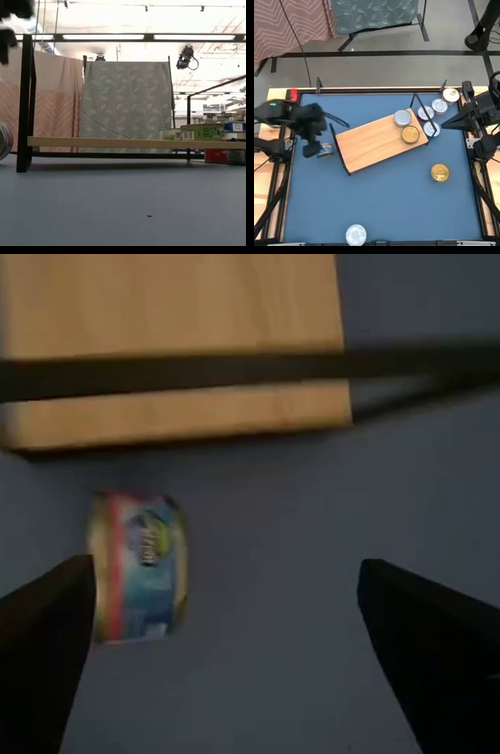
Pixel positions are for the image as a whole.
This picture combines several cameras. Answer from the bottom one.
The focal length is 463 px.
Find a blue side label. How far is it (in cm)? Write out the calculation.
Pixel: (141, 567)
Endpoints: (146, 502), (151, 637)
Size in pixels = √((151 - 146)² + (637 - 502)²) = 135 px
Actual size ≈ 7.0 cm
Distance = focal length · actual size / size in pixels = 463 · 7.0 / 135 = 24.0 cm
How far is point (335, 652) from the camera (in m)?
0.329
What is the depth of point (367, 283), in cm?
33.4
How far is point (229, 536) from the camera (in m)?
0.316
